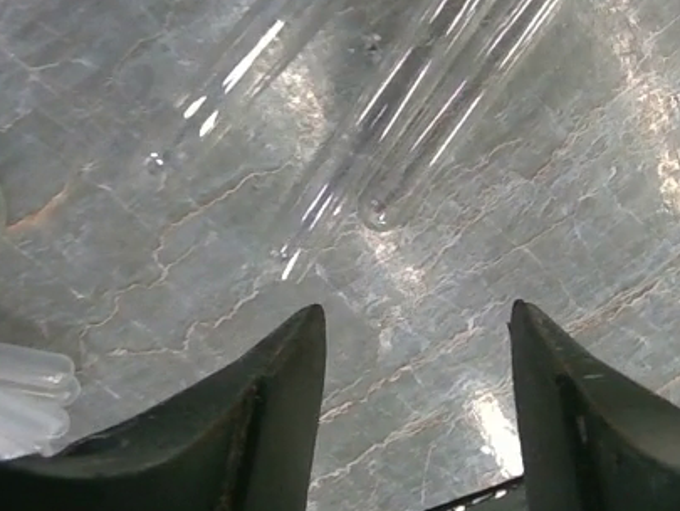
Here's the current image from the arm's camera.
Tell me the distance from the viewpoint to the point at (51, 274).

Close to 242 millimetres.

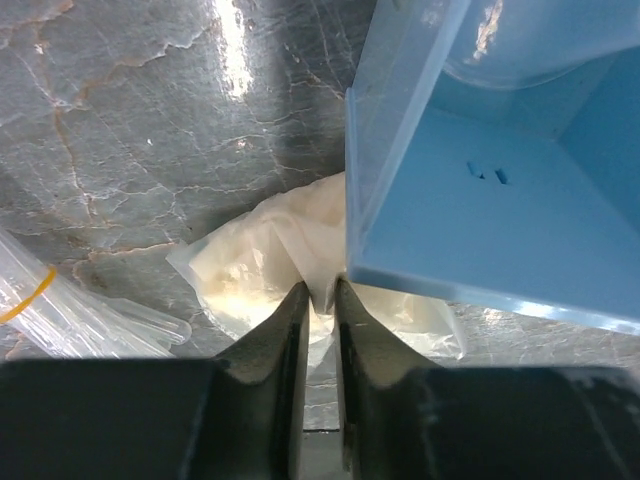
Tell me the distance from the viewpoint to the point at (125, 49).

Close to 111 millimetres.

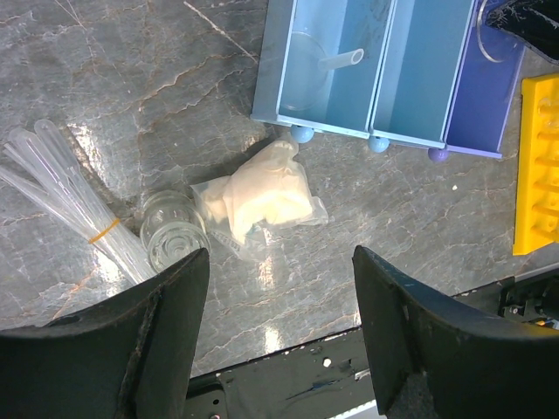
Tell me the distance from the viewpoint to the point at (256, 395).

Close to 371 millimetres.

